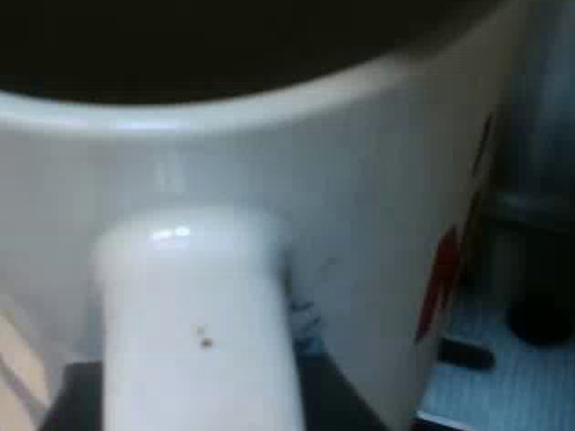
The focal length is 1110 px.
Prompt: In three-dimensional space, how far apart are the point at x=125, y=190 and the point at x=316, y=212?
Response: 19 mm.

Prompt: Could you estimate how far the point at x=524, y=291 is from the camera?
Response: 200 mm.

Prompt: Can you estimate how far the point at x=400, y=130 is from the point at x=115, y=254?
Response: 29 mm.

